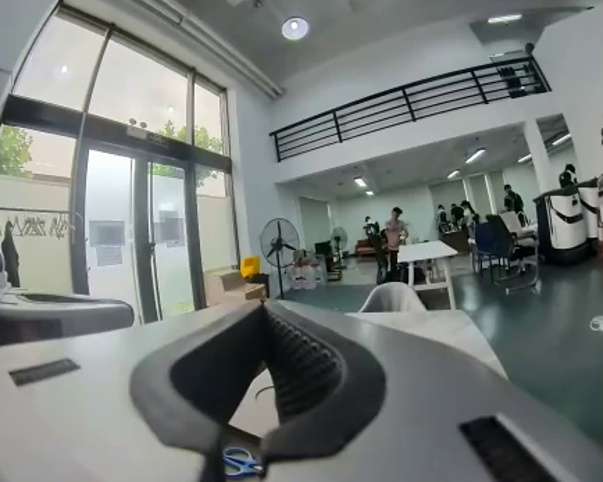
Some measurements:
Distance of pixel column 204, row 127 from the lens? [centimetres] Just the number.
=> 318
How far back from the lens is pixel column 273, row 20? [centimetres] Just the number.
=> 289
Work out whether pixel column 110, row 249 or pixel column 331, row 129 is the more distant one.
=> pixel column 331, row 129
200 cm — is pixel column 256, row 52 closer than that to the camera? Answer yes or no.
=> No.
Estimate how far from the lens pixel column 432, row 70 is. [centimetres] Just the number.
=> 290
